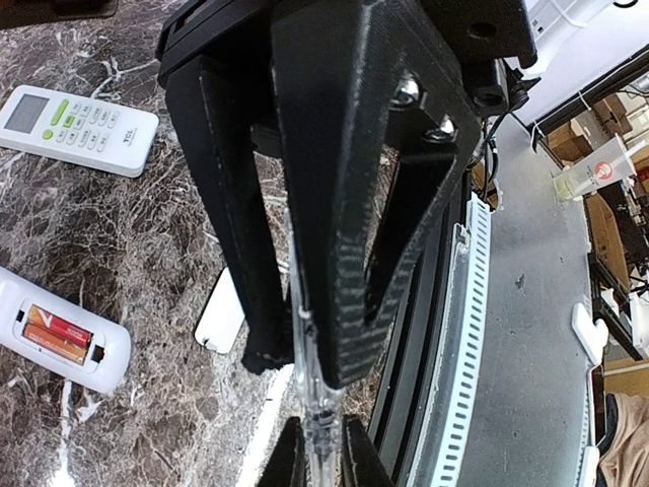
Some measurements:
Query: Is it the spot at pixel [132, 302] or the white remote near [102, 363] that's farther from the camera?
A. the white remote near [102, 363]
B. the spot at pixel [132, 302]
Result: B
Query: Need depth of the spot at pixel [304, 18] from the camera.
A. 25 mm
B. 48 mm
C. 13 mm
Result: B
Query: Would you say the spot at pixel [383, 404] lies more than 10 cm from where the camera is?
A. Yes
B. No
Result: A
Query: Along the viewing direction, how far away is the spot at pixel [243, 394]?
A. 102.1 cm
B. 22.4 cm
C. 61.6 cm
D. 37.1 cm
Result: B
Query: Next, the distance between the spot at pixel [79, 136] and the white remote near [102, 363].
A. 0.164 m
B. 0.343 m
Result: A
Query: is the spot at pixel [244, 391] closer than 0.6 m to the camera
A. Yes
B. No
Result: A
